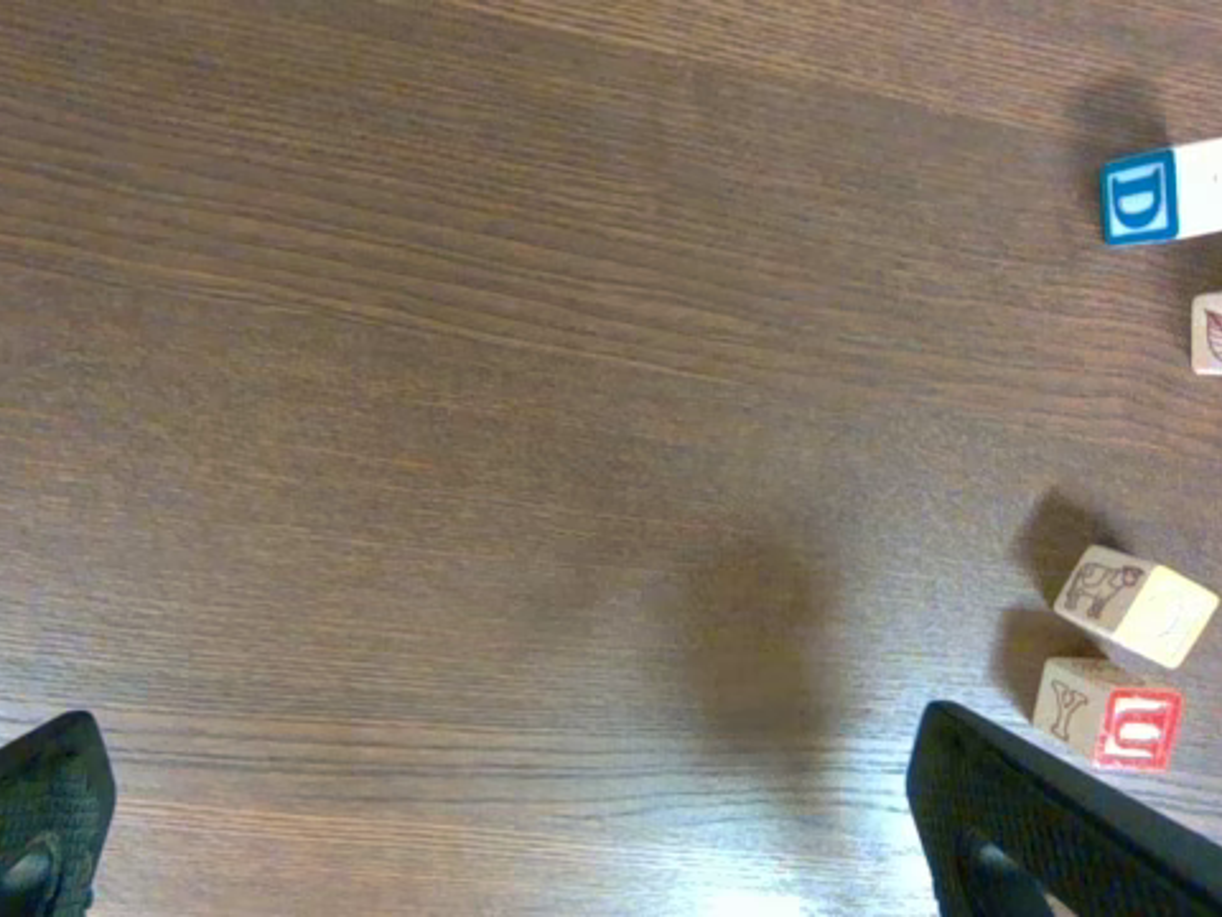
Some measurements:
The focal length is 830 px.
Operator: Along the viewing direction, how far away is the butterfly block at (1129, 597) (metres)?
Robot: 0.293
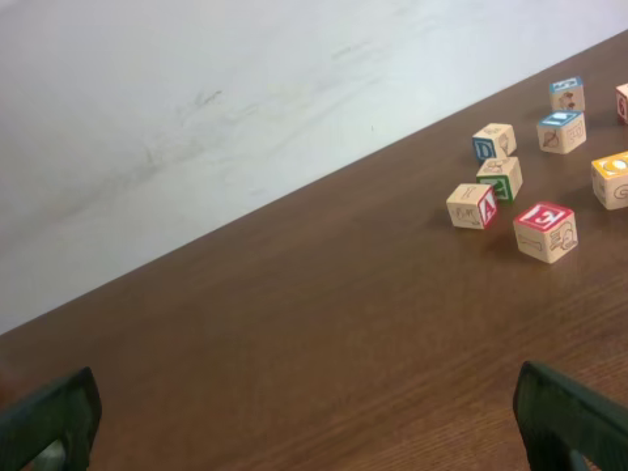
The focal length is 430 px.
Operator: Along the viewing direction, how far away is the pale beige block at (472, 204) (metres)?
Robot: 0.371
